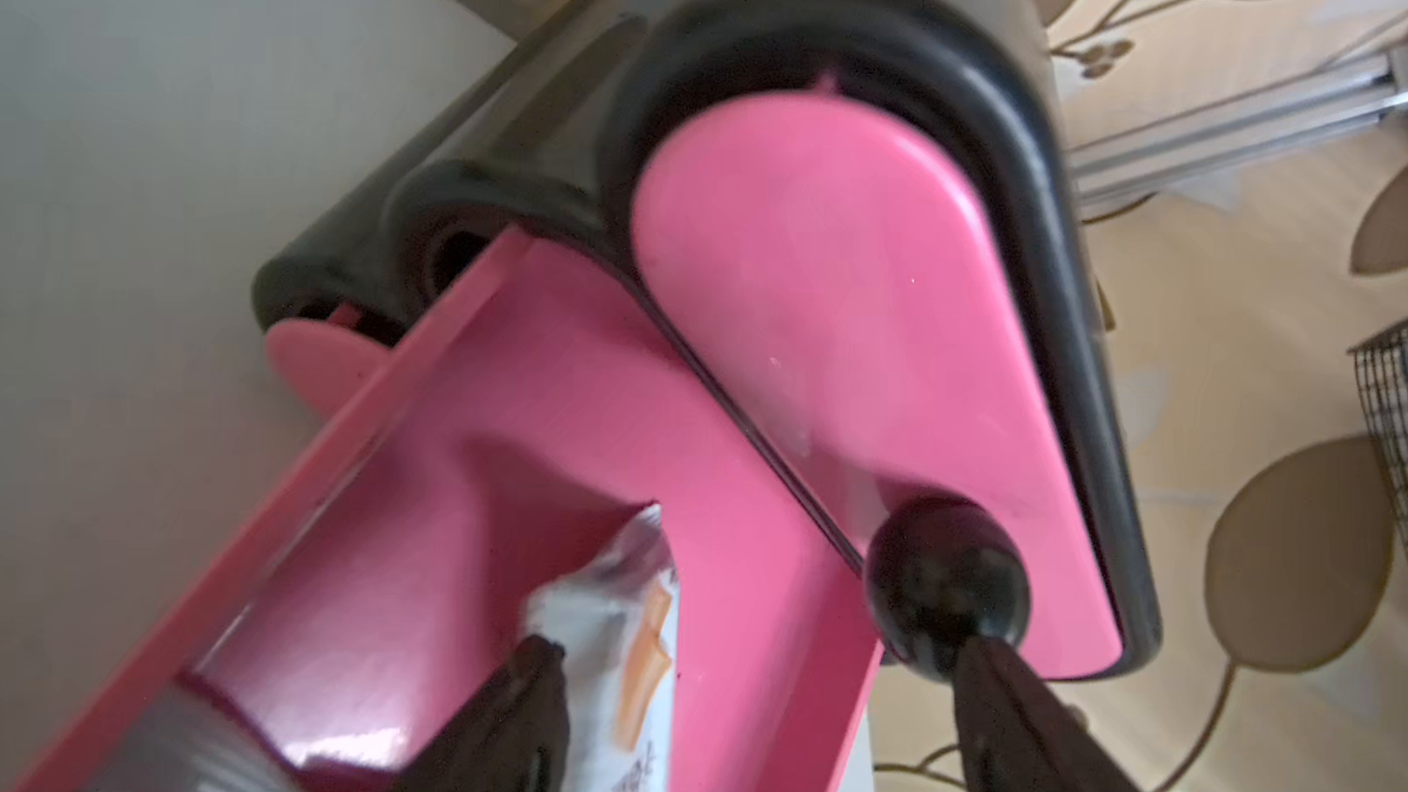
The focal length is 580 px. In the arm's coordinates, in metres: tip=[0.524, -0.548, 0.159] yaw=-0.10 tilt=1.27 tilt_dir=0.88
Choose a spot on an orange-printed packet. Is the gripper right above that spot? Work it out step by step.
Orange-printed packet: at (637, 592)
Where the gripper would land: (483, 656)
Gap right in the image ≈ 0.028 m
Gap up in the image ≈ 0.014 m
Image right, in the arm's axes = (cos(yaw), sin(yaw)) = (cos(-0.10), sin(-0.10)) = (0.995, -0.100)
Image up, in the arm's axes = (-sin(yaw), cos(yaw)) = (0.100, 0.995)
Move = gap right × image right + gap up × image up = 0.028 × (0.995, -0.100) + 0.014 × (0.100, 0.995) = (0.029, 0.011) m
New position = tip + move = (0.524, -0.548) + (0.029, 0.011) = (0.553, -0.537) m
Length of the move = √(0.029² + 0.011²) = 0.031 m
Lined up (within 0.02 m)? 0.031 ≥ 0.02, so no
